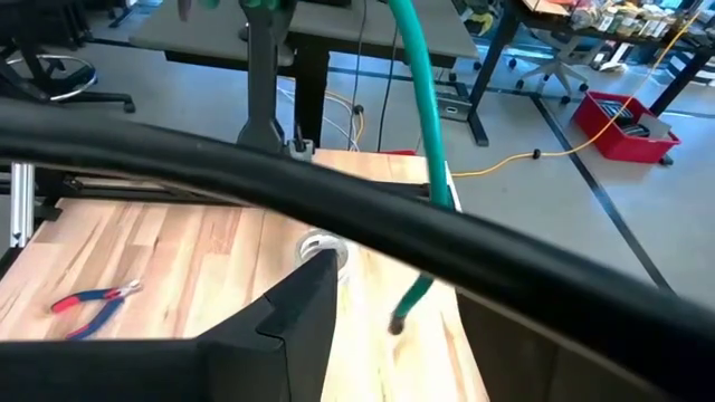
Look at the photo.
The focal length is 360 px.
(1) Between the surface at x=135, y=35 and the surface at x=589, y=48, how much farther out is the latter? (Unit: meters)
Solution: 2.00
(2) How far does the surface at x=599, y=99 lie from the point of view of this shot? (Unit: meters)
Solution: 2.68
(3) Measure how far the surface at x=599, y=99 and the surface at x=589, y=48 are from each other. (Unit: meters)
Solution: 0.45
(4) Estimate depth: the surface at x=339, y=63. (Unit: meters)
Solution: 2.80
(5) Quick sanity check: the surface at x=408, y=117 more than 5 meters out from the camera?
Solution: No.
